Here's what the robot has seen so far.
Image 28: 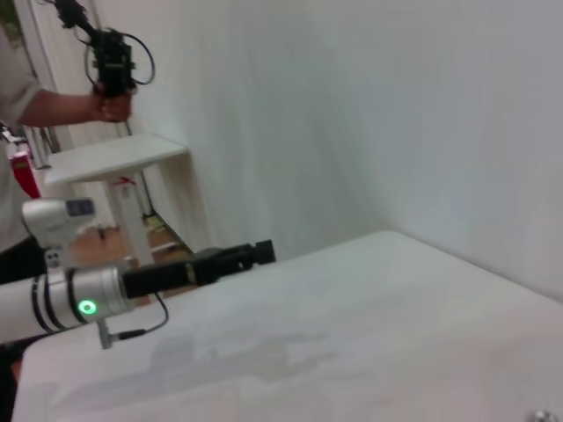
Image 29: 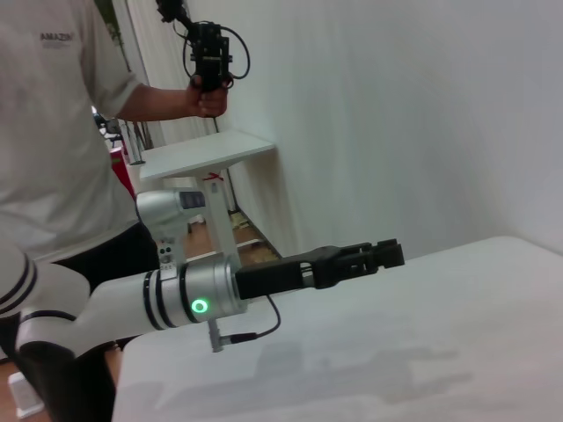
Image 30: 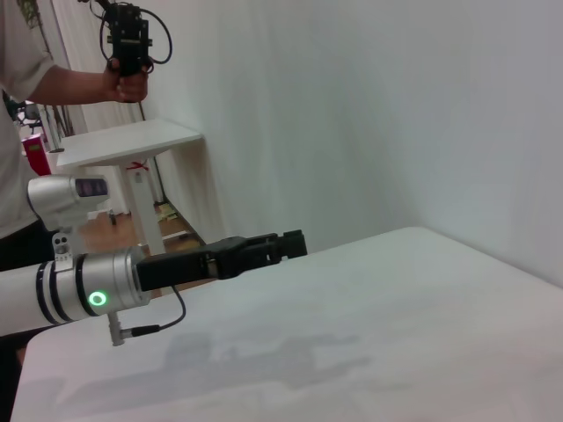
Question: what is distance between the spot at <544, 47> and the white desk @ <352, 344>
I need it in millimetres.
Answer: My estimate is 375 mm.

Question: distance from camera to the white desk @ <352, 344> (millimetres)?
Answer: It's 573 mm away.

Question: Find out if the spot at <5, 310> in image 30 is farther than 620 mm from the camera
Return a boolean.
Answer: False

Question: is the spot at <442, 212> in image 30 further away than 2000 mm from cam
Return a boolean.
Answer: False

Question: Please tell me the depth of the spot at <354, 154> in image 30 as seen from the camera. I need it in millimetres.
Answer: Its depth is about 985 mm.

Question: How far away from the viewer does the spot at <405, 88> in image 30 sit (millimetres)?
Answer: Approximately 801 mm.

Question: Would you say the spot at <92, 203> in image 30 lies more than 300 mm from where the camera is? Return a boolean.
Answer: True

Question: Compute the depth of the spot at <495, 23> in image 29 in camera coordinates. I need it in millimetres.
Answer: Its depth is about 737 mm.

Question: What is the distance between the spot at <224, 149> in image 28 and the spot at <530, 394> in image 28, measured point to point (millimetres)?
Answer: I get 1243 mm.

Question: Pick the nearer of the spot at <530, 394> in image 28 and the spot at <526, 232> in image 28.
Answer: The spot at <530, 394> in image 28, I think.

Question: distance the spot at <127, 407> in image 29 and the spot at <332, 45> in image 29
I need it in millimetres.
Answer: Roughly 963 mm in a straight line.

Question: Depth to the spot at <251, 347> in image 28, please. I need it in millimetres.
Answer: 635 mm.

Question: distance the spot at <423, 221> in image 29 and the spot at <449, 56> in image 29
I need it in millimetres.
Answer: approx 345 mm

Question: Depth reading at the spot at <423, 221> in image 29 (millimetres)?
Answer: The depth is 1071 mm.

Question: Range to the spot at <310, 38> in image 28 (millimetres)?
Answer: The spot at <310, 38> in image 28 sits about 970 mm away.

